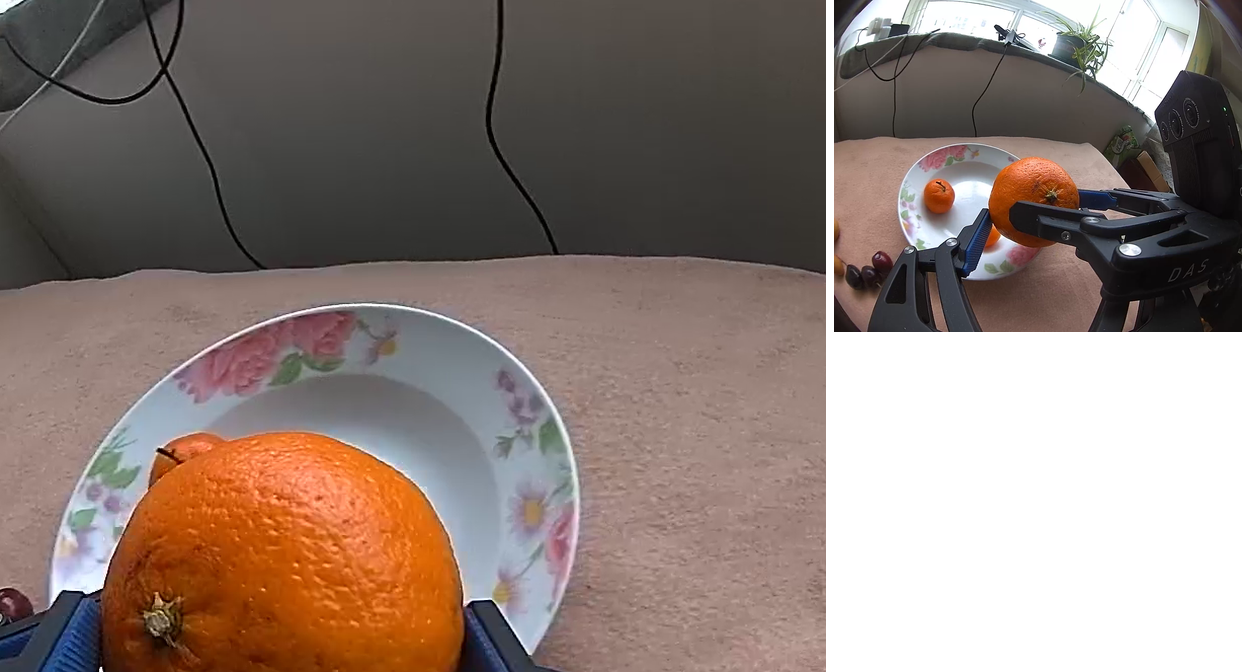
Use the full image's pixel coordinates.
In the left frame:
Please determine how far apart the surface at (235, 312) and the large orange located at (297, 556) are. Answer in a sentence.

I'd say 240mm.

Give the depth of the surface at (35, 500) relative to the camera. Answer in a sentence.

Its depth is about 249mm.

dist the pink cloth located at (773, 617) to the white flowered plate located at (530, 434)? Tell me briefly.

roughly 99mm

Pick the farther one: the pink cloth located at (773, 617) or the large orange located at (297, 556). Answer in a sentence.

That's the pink cloth.

